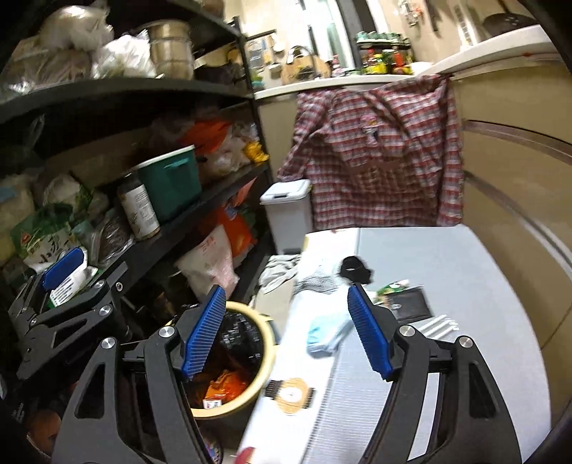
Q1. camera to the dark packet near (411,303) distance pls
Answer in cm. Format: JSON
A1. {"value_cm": 33.1}

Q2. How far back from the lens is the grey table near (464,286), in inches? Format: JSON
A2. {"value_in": 12.9}

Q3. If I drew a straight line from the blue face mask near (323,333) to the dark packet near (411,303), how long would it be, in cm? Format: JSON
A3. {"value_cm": 17.1}

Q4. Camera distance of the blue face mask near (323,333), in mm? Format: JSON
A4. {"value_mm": 299}

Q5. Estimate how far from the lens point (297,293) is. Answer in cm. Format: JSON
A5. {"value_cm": 42.8}

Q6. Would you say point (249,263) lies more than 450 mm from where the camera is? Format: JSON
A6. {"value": true}

